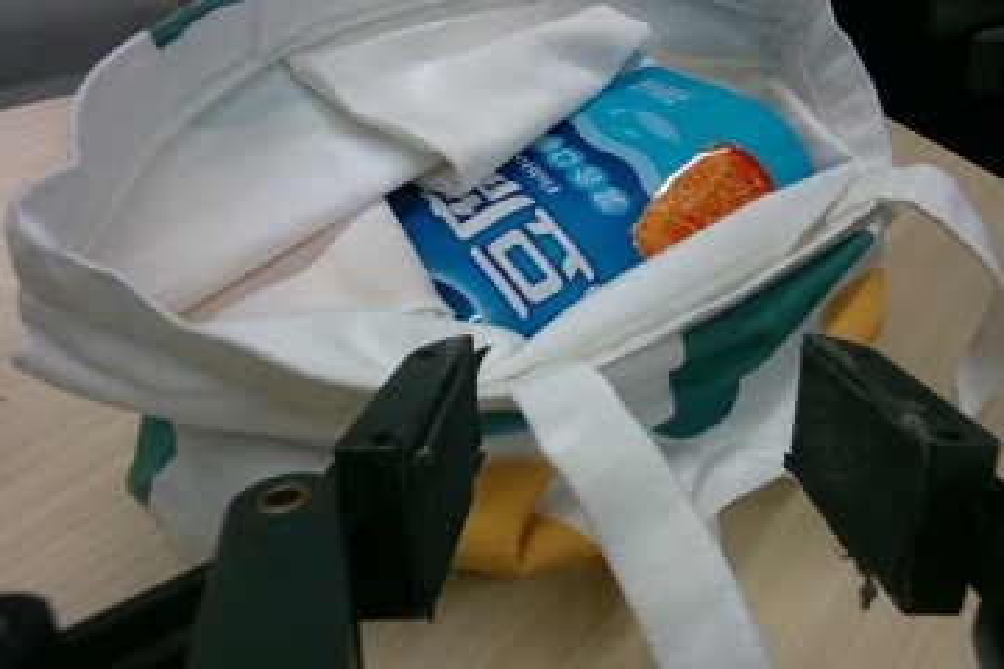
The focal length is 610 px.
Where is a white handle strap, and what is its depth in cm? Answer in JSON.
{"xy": [628, 514], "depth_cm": 13.0}
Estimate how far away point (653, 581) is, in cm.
12.4
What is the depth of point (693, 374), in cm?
21.1
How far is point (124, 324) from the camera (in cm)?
13.4
